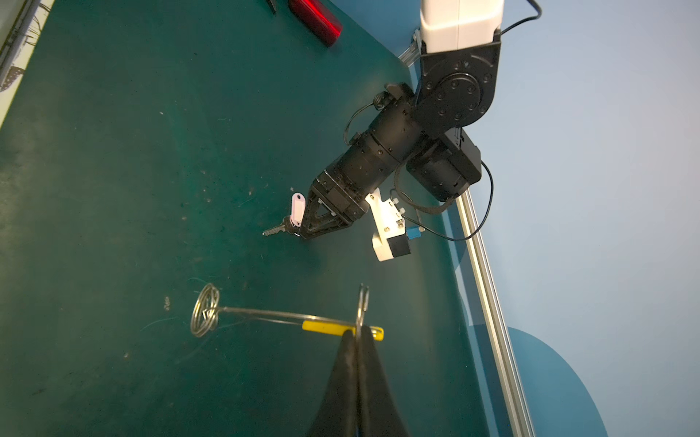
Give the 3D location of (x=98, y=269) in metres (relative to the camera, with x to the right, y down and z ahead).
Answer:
(-0.213, 0.056, 0.206)

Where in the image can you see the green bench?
(113, 151)

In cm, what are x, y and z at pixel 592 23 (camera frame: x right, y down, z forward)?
(48.7, -33.3, 49.5)

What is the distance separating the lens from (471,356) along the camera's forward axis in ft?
1.743

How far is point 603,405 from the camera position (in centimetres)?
42.1

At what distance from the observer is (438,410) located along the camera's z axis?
0.417m

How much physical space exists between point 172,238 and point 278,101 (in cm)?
24.2

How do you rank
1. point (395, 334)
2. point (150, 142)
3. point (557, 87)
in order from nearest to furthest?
point (150, 142) < point (395, 334) < point (557, 87)

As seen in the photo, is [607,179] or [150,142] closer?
[150,142]

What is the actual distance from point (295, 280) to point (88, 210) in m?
0.209

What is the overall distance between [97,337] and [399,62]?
830 mm

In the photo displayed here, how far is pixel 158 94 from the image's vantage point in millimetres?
277

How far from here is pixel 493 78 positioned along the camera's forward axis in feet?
0.628

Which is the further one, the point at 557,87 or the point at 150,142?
the point at 557,87

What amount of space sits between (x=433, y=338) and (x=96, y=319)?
1.572 feet

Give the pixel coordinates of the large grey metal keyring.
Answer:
[265,313]

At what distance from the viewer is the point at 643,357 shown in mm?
400

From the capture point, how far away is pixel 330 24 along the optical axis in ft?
1.592

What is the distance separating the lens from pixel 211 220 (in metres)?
0.275
